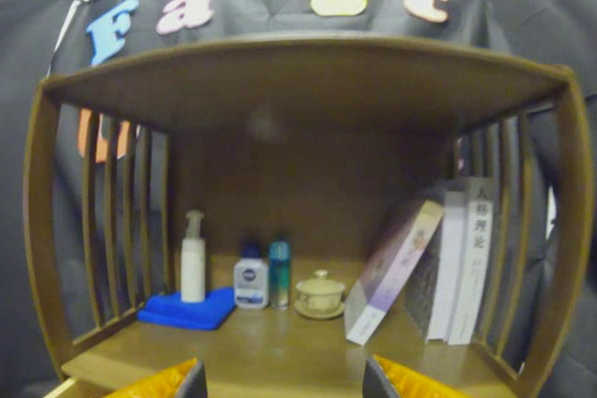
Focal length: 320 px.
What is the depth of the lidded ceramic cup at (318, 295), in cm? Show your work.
Real size ≈ 8.0 cm
Endpoints: (294, 295), (342, 295)
Size in the image = 342 − 294 = 48 px
Depth = focal length × real size ÷ size in the image = 320 × 8.0 ÷ 48 = 53.3 cm
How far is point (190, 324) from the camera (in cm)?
45.6
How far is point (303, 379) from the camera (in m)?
0.331
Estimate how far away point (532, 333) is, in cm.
70.0
